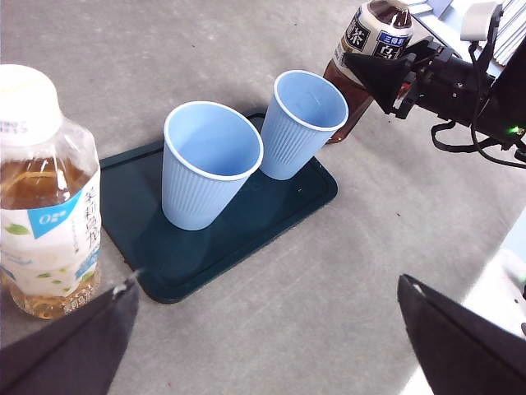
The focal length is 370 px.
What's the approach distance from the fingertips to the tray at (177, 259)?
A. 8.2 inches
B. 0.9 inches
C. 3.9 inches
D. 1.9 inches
A. 8.2 inches
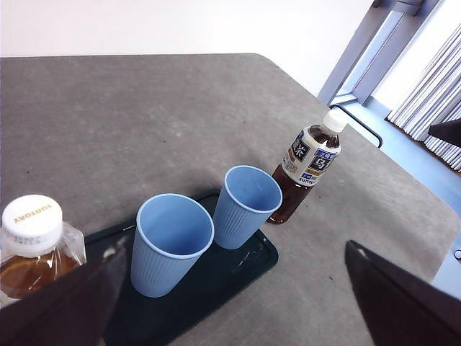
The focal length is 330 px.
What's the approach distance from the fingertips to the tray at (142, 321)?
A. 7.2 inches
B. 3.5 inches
A. 7.2 inches
